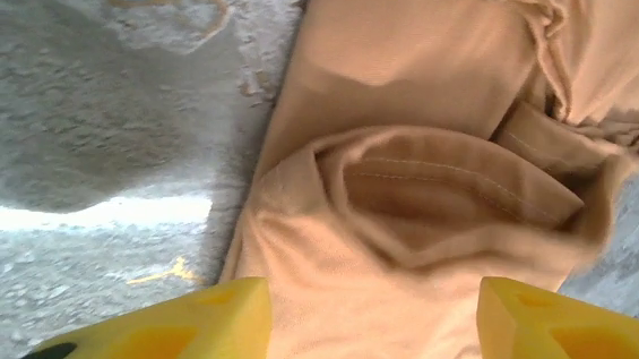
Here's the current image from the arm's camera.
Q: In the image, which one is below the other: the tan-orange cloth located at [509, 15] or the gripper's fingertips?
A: The gripper's fingertips
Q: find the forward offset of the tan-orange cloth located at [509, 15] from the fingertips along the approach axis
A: Roughly 6.8 cm
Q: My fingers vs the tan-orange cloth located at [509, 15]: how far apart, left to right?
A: 4.1 cm to the right
